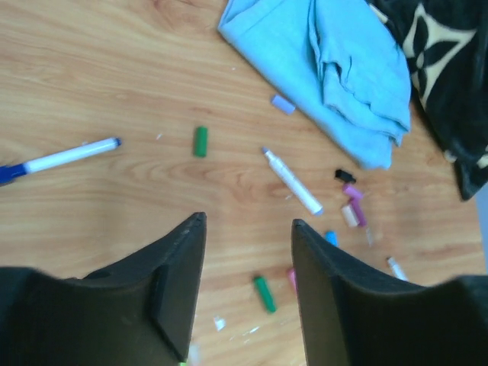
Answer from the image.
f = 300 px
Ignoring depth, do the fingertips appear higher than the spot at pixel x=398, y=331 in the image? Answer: yes
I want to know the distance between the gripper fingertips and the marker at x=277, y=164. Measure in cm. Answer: approx. 20.6 centimeters
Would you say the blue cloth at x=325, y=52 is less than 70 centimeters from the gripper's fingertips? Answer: yes
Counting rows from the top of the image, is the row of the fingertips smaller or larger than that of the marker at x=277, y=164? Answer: larger
